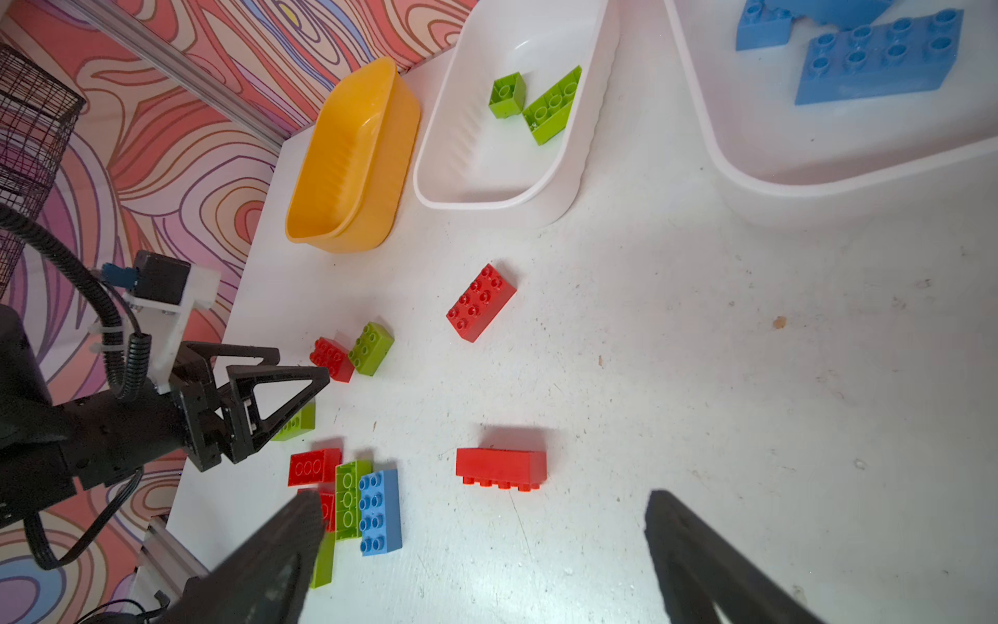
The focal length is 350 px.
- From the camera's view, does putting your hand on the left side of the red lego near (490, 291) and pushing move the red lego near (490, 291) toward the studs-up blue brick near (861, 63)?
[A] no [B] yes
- B
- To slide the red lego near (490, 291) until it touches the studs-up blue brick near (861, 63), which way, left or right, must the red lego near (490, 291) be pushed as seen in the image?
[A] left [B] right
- B
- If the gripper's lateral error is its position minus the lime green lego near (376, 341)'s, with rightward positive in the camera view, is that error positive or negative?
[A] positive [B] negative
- A
